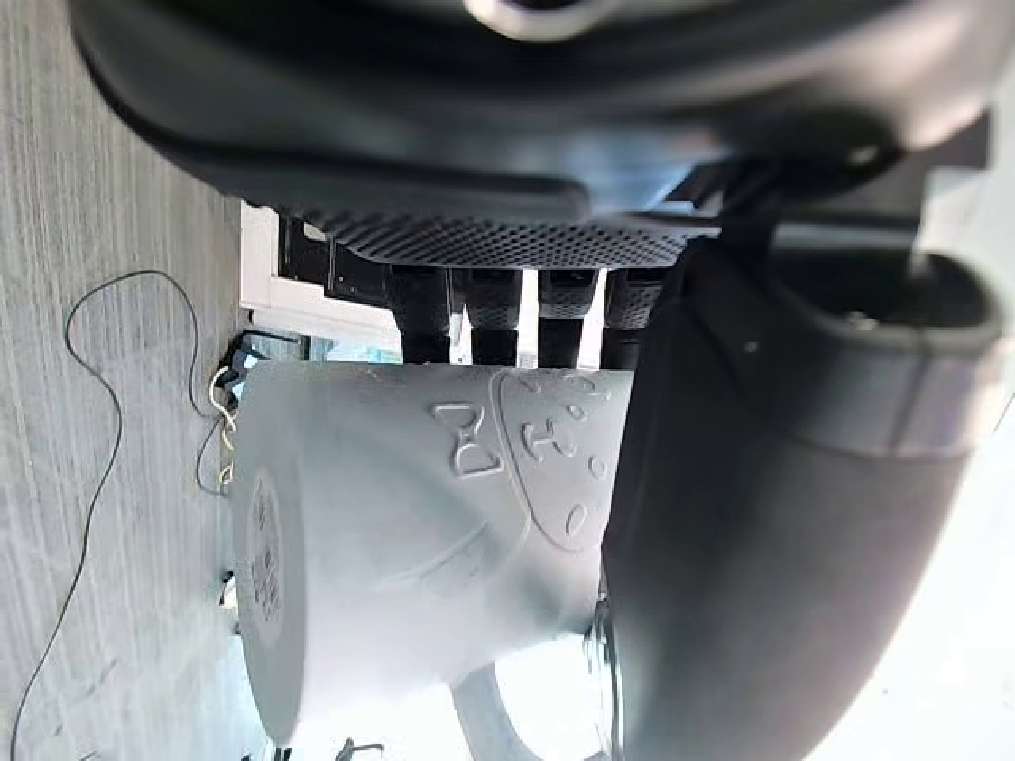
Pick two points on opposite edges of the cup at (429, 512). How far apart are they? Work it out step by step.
Actual size ≈ 5.7 cm
Edges: (425, 685), (433, 365)
Size in pixels = sqrt((433 - 425)^2 + (685 - 365)^2) = 320 px
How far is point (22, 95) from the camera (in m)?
0.749
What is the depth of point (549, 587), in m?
0.084
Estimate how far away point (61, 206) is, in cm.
86.8
